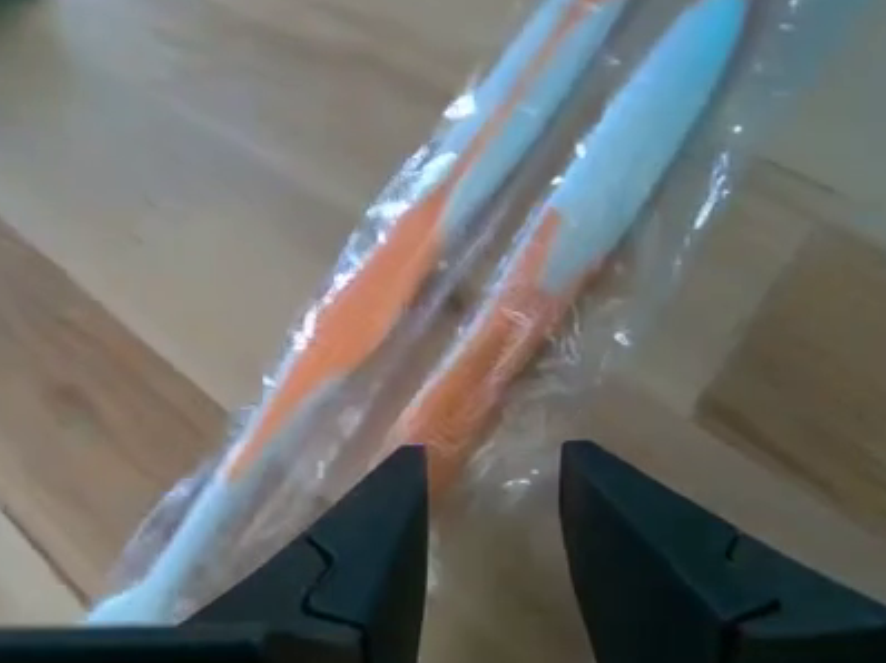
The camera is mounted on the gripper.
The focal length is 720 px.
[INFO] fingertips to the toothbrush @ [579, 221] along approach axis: 0.021 meters.
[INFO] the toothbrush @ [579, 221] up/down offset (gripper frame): Up by 0.033 meters.
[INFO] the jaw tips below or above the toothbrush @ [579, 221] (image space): Below.
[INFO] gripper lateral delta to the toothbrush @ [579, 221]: Right by 0.013 meters.
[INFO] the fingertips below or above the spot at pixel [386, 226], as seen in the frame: Below.
